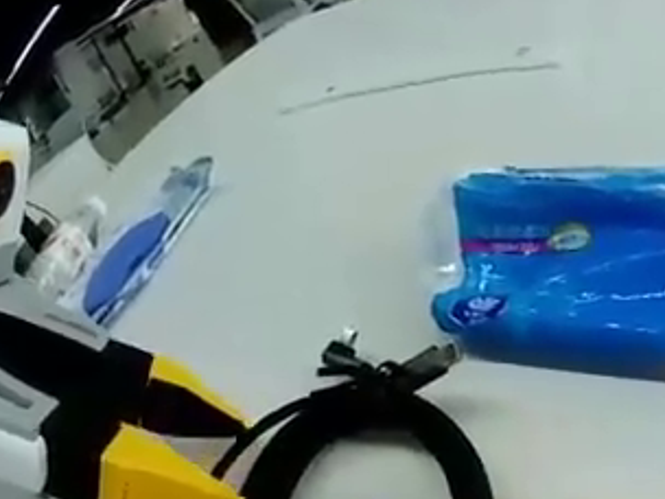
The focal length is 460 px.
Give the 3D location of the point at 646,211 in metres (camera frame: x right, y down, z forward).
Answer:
(0.111, -0.017, 0.138)

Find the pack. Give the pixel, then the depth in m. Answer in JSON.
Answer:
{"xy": [622, 270], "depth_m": 0.135}

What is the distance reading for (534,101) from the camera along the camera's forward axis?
0.275 metres

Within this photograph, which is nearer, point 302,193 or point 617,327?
point 617,327

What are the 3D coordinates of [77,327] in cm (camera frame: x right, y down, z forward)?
(-10.9, 2.7, 17.0)

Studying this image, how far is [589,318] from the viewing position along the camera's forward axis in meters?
0.130

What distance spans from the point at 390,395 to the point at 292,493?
5.6 centimetres

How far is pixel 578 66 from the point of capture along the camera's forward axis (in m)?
0.290

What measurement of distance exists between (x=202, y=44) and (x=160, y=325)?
13.997 ft

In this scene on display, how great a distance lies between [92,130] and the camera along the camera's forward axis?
4.578 meters

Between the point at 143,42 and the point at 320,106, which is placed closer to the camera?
the point at 320,106

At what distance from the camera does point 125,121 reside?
4602mm

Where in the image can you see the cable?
(370, 489)

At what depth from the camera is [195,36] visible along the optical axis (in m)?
3.866

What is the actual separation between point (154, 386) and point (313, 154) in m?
0.233

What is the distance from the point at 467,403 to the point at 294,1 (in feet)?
9.757

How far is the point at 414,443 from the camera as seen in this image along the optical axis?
0.146 m

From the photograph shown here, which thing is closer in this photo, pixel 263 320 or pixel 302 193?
pixel 263 320

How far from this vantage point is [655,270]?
12.9 centimetres
